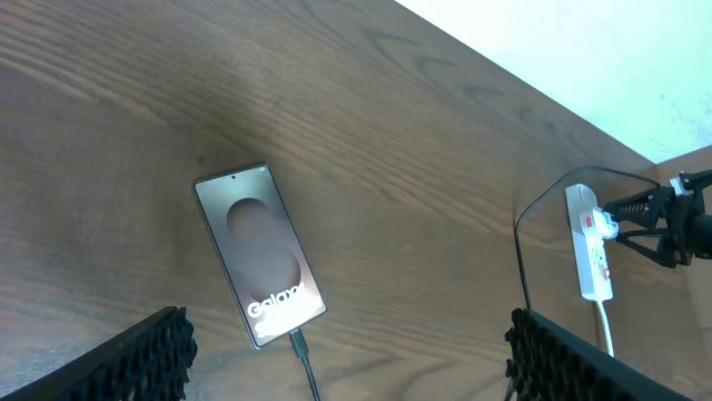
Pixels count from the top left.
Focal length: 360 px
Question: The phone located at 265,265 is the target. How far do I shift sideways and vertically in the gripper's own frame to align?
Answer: Left by 3.5 in; down by 5.2 in

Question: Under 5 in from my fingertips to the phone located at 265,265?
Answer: No

